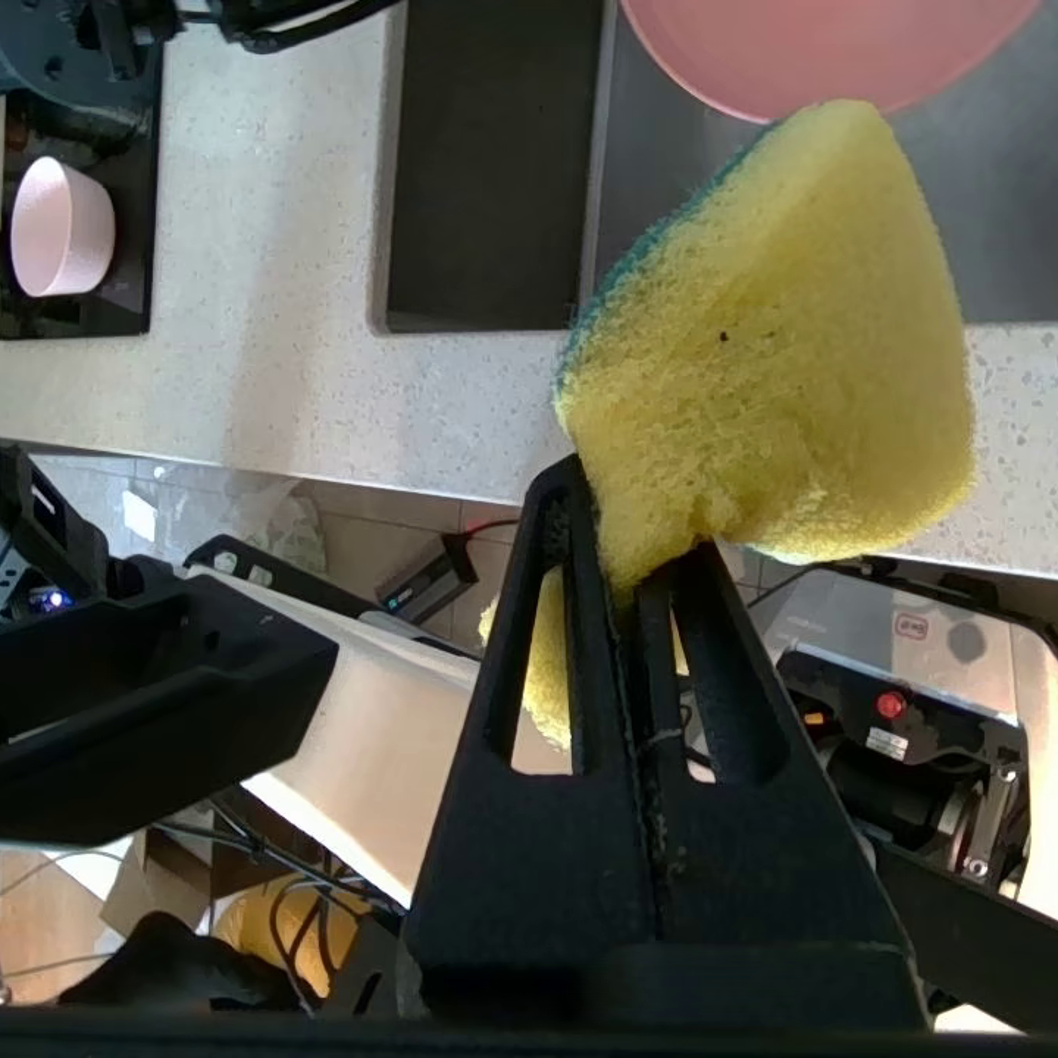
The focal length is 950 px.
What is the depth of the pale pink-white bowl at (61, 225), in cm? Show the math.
Real span ~ 11.4 cm
Edges: (57, 296), (65, 166)
Span in the image = sqrt((65 - 57)**2 + (296 - 166)**2) = 130 px
Depth = focal length * real span / span in the image = 950 * 11.4 / 130 = 83.3 cm
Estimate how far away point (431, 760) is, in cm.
34.6
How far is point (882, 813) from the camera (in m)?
1.108
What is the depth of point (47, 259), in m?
0.851
